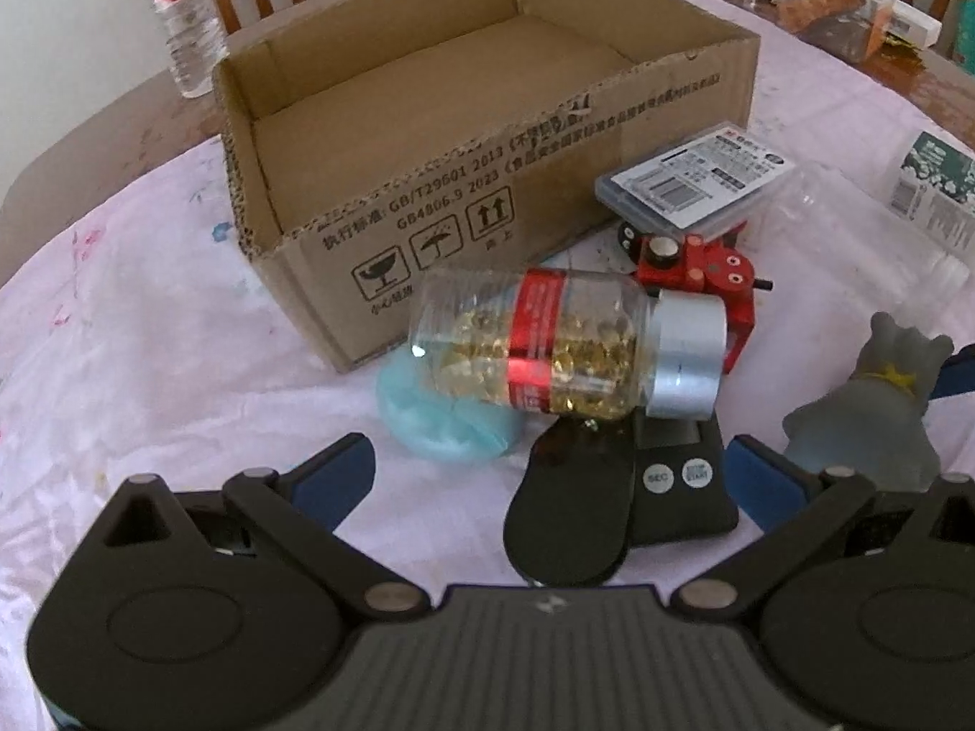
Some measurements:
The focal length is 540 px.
Carrying the cardboard box at (450,112) to the red toy at (714,268) means a horizontal move to the right in the frame.
Considering only the image's vertical axis, the way the red toy at (714,268) lies from the cardboard box at (450,112) is down.
the depth move for the cardboard box at (450,112) to reach the silver lid at (690,326), relative to the camera, is closer
To reach the silver lid at (690,326), the cardboard box at (450,112) would have to move horizontally in the image, toward the right.
Compared with the cardboard box at (450,112), the red toy at (714,268) is, in distance from the camera, closer.
